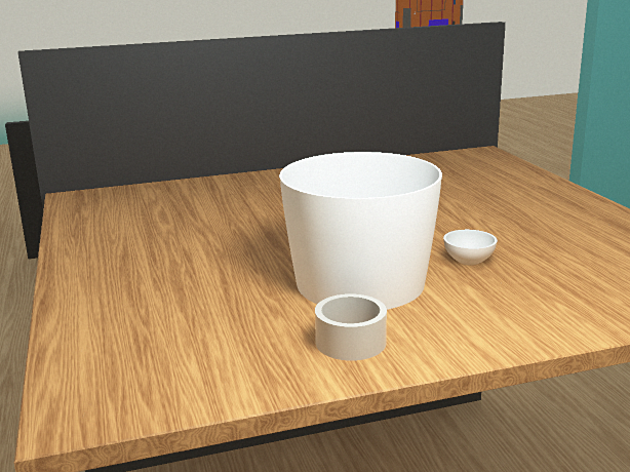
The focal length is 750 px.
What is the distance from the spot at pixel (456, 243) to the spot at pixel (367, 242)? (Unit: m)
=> 0.285
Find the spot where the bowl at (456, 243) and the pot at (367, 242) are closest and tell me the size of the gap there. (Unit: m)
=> 0.051
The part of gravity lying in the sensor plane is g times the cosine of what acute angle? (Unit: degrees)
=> 21
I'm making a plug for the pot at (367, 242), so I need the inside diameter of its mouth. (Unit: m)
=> 0.230
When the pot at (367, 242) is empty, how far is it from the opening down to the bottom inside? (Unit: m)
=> 0.169
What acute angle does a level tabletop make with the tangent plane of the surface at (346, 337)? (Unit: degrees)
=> 90
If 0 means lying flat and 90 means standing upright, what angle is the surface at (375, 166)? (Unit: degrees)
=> 86
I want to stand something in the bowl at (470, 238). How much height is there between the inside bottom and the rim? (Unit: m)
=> 0.037
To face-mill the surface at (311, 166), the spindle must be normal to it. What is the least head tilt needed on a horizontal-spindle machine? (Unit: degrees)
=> 4
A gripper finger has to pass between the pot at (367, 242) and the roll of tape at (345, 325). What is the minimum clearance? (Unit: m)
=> 0.035
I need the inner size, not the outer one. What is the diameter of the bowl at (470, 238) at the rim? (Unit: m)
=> 0.077
